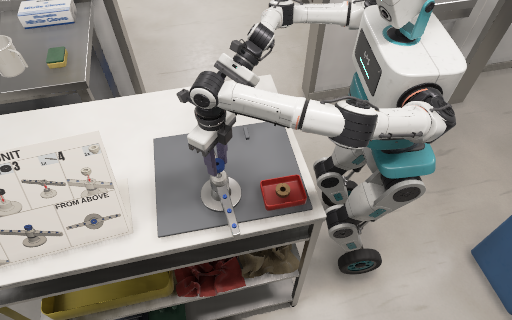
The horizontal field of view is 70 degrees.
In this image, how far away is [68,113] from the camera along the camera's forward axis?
1.29m

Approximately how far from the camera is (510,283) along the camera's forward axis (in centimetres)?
167.9

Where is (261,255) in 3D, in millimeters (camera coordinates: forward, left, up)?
(1447, -22, -379)

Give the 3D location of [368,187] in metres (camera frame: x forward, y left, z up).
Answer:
(1.405, -0.434, -0.106)

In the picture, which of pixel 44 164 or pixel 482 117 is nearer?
pixel 44 164

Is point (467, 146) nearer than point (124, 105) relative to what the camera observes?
No

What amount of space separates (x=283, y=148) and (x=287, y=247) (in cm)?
47.5

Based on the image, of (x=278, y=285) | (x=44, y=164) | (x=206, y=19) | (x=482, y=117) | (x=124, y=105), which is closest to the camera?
(x=44, y=164)

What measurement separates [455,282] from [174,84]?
2.19 meters

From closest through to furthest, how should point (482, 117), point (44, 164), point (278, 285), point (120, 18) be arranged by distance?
point (44, 164) → point (278, 285) → point (120, 18) → point (482, 117)

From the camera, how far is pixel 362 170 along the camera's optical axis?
224.8cm

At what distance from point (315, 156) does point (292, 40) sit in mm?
1237

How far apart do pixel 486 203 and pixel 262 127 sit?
161.6cm

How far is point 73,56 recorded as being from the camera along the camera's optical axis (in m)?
1.48

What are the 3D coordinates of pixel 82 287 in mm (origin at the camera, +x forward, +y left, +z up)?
(1057, 503, -370)

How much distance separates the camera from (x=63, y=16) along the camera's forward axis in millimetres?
1590

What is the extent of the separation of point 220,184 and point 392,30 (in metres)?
0.63

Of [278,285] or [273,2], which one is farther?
[278,285]

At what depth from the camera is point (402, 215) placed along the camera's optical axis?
2.06 m

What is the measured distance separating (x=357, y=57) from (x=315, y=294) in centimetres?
118.4

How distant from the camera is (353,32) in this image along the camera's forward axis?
225.1 centimetres

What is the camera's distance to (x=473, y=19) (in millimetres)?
2223

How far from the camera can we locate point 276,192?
3.415 feet
